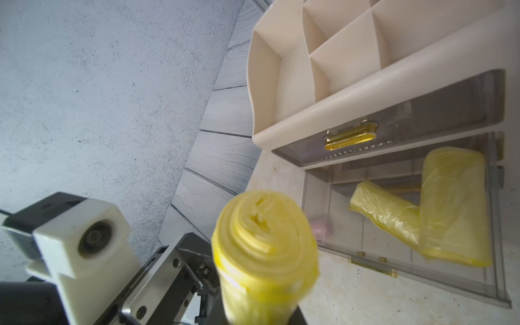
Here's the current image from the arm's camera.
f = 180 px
[request] Which direction, right or left, would a robot push the flatter yellow roll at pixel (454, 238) to get it to the glossy gold handle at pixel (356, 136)?
[reply] left
[request] Measured from the glossy gold handle, is the flatter yellow roll up or down in the camera frame?
[reply] down
